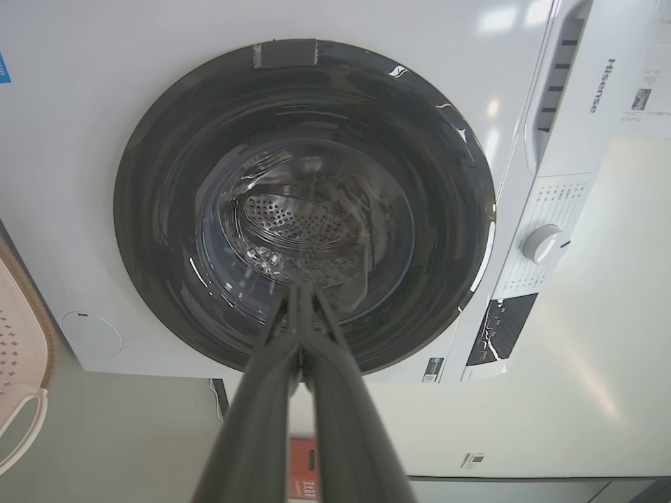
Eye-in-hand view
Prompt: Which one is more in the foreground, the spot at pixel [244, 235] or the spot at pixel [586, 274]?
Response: spot at pixel [244, 235]

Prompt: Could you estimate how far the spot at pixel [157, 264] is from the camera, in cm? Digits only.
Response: 47.5

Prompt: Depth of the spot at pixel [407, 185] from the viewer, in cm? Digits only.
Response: 45.2

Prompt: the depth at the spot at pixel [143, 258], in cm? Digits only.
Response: 46.5

